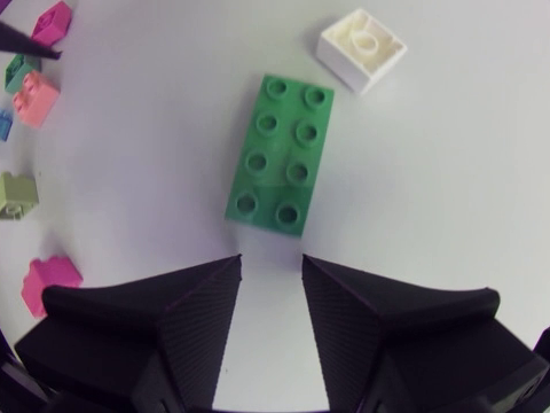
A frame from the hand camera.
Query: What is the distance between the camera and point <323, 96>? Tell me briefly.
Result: Looking through the camera, point <323, 96> is about 9.9 centimeters away.
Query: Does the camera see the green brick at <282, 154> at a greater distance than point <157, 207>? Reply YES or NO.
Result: NO.
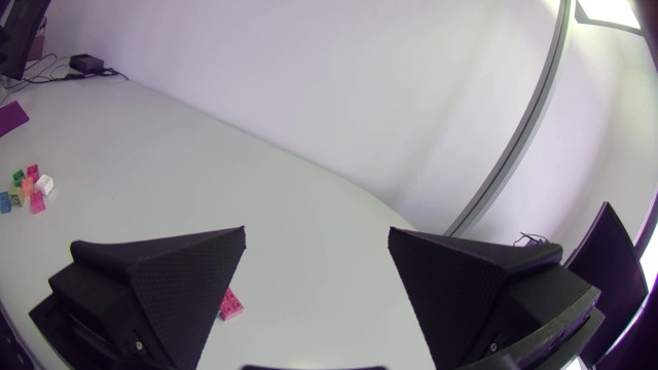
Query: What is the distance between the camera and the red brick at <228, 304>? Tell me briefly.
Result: Looking through the camera, the red brick at <228, 304> is about 26.2 centimeters away.
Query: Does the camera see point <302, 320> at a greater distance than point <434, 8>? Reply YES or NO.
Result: NO.
